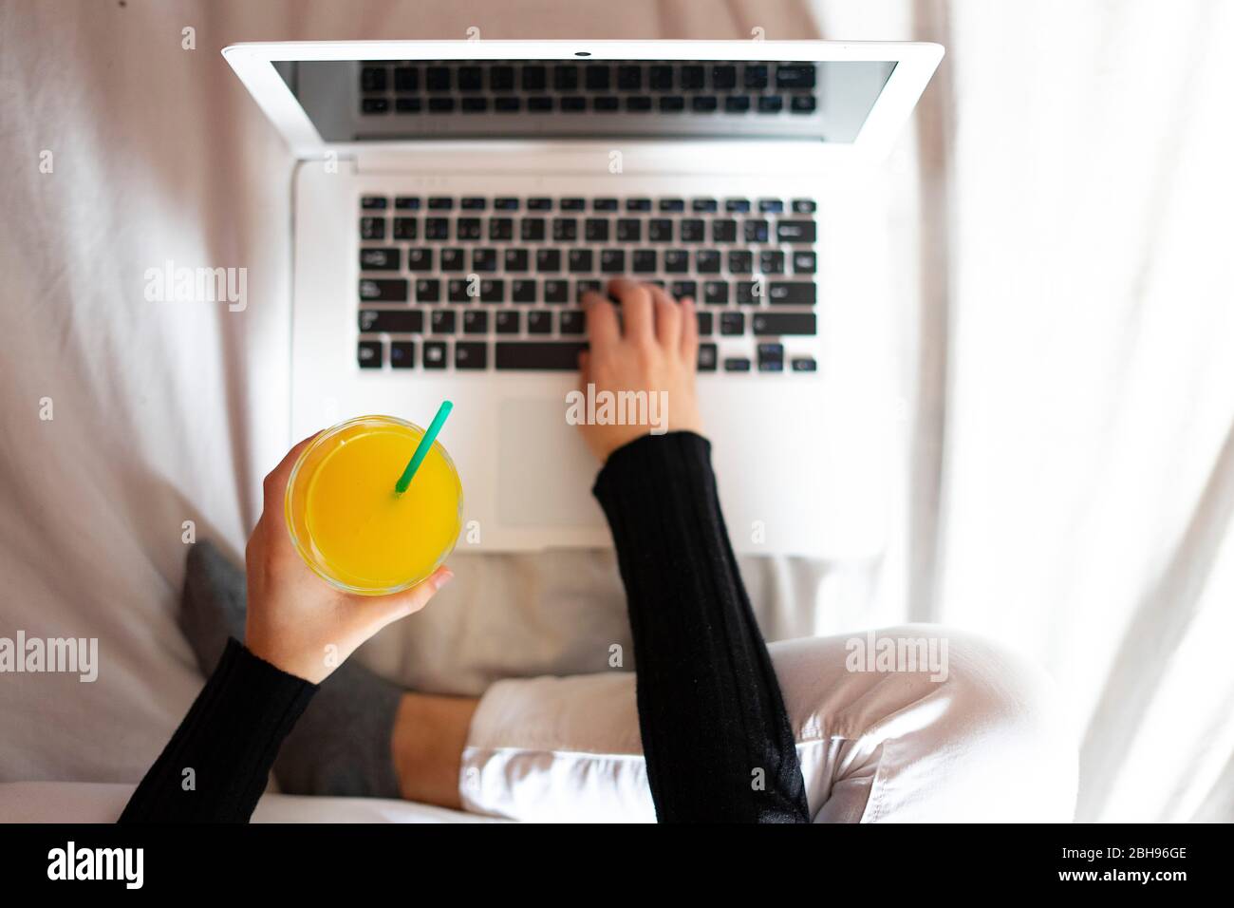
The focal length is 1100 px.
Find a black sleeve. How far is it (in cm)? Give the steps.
Pixel: (698, 644)
Edges: (645, 436), (741, 818)
Size in the image = sqrt((741 - 645)**2 + (818 - 436)**2) = 394 px
True size ~ 22.0 cm
Depth = focal length * true size / size in the image = 1100 * 22.0 / 394 = 61.4 cm
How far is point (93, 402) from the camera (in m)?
0.647
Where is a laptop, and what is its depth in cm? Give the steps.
Pixel: (559, 217)
Edges: (292, 193), (855, 302)
Size in the image = sqrt((855 - 292)**2 + (302 - 193)**2) = 573 px
True size ~ 32.8 cm
Depth = focal length * true size / size in the image = 1100 * 32.8 / 573 = 63.0 cm
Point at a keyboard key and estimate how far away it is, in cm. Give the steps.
Pixel: (538, 354)
Edges: (496, 354), (587, 348)
Size in the image = sqrt((587 - 496)**2 + (354 - 348)**2) = 91 px
True size ~ 5.2 cm
Depth = focal length * true size / size in the image = 1100 * 5.2 / 91 = 62.9 cm
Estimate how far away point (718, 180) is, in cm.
63.0
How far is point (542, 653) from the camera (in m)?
0.673
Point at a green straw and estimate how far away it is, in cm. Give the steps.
Pixel: (423, 447)
Edges: (396, 494), (449, 402)
Size in the image = sqrt((449 - 396)**2 + (494 - 402)**2) = 106 px
True size ~ 5.0 cm
Depth = focal length * true size / size in the image = 1100 * 5.0 / 106 = 51.9 cm
